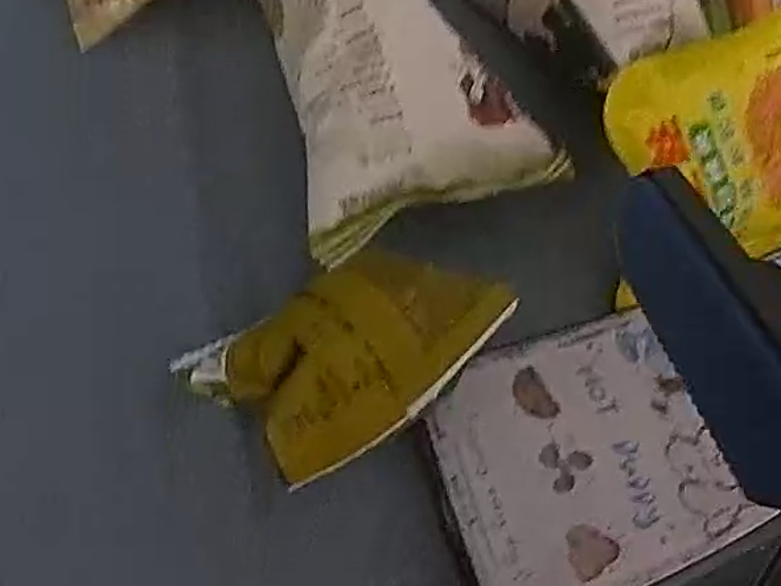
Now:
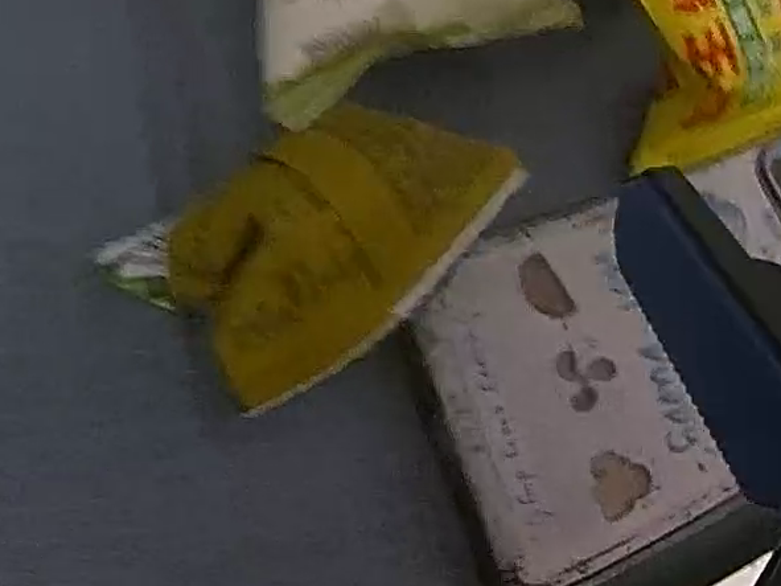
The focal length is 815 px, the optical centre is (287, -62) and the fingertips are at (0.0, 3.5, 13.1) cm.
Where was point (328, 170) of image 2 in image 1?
[355, 302]
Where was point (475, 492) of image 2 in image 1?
[471, 556]
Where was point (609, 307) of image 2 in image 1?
[588, 410]
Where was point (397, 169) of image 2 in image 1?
[409, 303]
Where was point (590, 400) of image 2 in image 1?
[568, 484]
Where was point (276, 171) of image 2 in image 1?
[314, 302]
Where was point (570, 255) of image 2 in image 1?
[557, 368]
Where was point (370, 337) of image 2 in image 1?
[390, 430]
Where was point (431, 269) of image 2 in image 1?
[439, 378]
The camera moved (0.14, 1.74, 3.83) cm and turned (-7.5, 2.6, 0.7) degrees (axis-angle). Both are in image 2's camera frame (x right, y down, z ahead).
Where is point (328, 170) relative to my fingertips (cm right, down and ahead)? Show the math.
In image 1: (355, 302)
Lens distortion: too large to triangulate
Depth ~ 13.1 cm
Right of the camera = (x - centre x) * depth / focal length = (328 - 287) * 13.1 / 815 = 0.7 cm
Down from the camera = (y - centre y) * depth / focal length = (170 - (-62)) * 13.1 / 815 = 3.7 cm
Offset = (right, down, depth) - fingertips = (0.7, 3.7, 13.1) - (0.0, 3.5, 13.1) = (0.7, 0.2, 0.0) cm
Between the fingers? yes
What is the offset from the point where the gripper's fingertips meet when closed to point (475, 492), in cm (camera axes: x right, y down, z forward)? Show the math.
In image 1: (471, 556)
Lens distortion: too large to triangulate
Depth ~ 12.0 cm
Right of the camera ~ 3.4 cm
Down from the camera ~ 10.0 cm
Offset = (right, down, depth) - fingertips = (3.4, 10.0, 12.0) - (0.0, 3.5, 13.1) = (3.4, 6.5, -1.1) cm
Between the fingers? no
